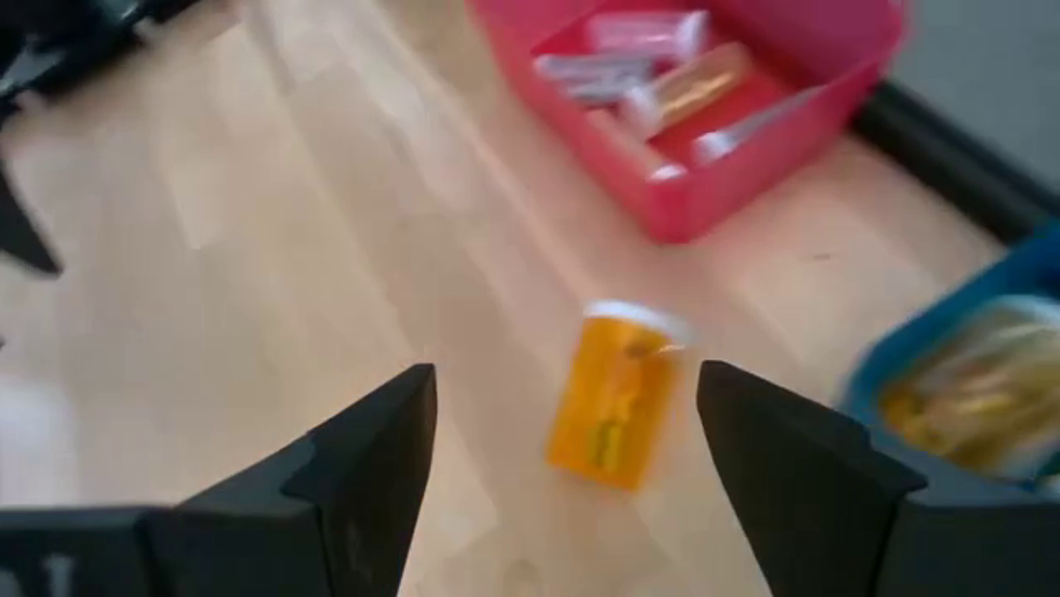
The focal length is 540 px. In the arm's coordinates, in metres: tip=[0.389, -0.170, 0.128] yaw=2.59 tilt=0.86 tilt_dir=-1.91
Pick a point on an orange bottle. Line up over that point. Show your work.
Orange bottle: at (631, 349)
Going straight down, the gripper lands at: (630, 482)
Gap right in the picture ≈ 0.006 m
Gap up in the picture ≈ 0.047 m
Picture right, in the arm's axes = (cos(yaw), sin(yaw)) = (cos(2.59), sin(2.59)) = (-0.852, 0.524)
Picture up, in the arm's axes = (-sin(yaw), cos(yaw)) = (-0.524, -0.852)
Move = gap right × picture right + gap up × picture up = 0.006 × (-0.852, 0.524) + 0.047 × (-0.524, -0.852) = (-0.030, -0.037) m
Goal = tip + move = (0.389, -0.170) + (-0.030, -0.037) = (0.359, -0.207) m
Distance to move = √((-0.030)² + (-0.037)²) = 0.048 m
Already lined up (within 0.02 m)? 0.048 ≥ 0.02, so no
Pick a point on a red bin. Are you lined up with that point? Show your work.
Red bin: at (819, 42)
Going straight down, the gripper lands at: (630, 482)
Gap right in the picture ≈ 0.109 m
Gap up in the picture ≈ 0.194 m
Picture right, in the arm's axes = (cos(yaw), sin(yaw)) = (cos(2.59), sin(2.59)) = (-0.852, 0.524)
Picture up, in the arm's axes = (-sin(yaw), cos(yaw)) = (-0.524, -0.852)
Move = gap right × picture right + gap up × picture up = 0.109 × (-0.852, 0.524) + 0.194 × (-0.524, -0.852) = (-0.195, -0.108) m
Goal = tip + move = (0.389, -0.170) + (-0.195, -0.108) = (0.194, -0.278) m
Distance to move = √((-0.195)² + (-0.108)²) = 0.223 m
Lined up (within 0.02 m)? 0.223 ≥ 0.02, so no
